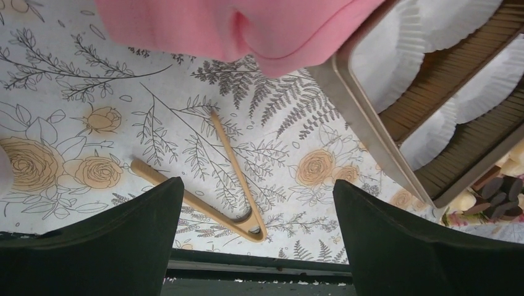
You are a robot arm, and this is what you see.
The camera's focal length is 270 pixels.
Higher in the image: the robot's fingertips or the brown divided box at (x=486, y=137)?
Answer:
the brown divided box at (x=486, y=137)
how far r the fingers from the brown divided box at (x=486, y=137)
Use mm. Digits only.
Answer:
237
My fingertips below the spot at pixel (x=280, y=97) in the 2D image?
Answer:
yes
